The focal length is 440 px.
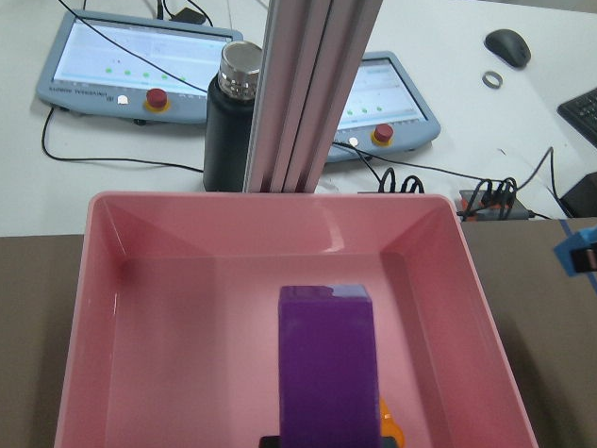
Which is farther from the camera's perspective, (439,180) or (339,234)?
(439,180)

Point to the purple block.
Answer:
[327,364]

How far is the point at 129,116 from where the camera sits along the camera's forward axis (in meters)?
0.654

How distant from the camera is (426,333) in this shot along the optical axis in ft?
1.480

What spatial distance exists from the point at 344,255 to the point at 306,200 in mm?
115

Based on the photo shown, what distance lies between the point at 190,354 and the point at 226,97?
0.270 metres

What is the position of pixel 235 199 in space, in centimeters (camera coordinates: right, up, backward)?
(-5.5, 2.1, -38.1)

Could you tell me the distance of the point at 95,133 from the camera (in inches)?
25.91

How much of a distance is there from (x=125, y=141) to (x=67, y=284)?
305 millimetres

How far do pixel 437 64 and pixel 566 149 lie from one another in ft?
1.002

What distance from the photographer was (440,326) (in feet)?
1.405

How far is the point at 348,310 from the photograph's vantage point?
142 millimetres

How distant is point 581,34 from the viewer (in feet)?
3.678

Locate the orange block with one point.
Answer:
(393, 432)

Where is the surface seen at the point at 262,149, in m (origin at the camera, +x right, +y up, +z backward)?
(-0.028, 0.058, -0.342)

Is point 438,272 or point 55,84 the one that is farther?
point 55,84

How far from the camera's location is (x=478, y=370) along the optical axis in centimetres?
37.3

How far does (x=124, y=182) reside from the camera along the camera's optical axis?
2.036ft

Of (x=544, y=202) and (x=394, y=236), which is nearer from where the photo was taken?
(x=394, y=236)
